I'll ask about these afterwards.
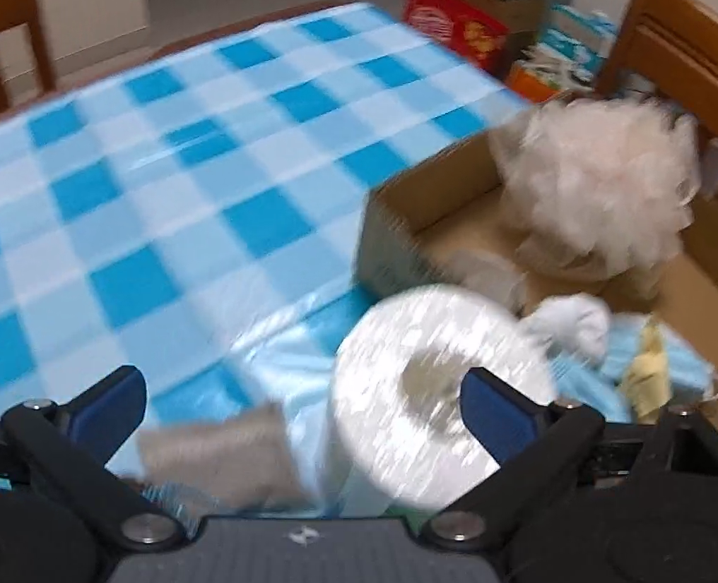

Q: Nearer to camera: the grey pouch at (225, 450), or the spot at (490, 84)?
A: The grey pouch at (225, 450).
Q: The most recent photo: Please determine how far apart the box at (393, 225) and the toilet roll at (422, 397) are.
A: Roughly 4.4 in.
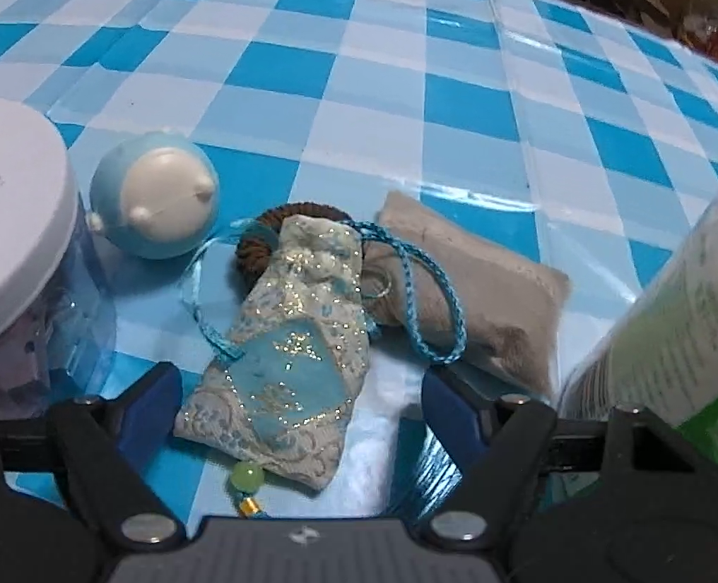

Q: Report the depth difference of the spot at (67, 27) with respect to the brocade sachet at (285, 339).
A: Roughly 5.5 in.
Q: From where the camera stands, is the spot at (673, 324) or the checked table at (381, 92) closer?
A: The spot at (673, 324).
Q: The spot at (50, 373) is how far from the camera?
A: Roughly 4.9 in.
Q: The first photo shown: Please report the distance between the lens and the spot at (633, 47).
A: Roughly 24.5 in.
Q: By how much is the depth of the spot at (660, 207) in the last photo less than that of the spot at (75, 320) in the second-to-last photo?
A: 2.0 in.
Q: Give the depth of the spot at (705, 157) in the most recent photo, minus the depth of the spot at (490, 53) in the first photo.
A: -48.9 in.
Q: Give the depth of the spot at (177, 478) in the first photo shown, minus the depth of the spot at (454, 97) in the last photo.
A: -1.9 in.
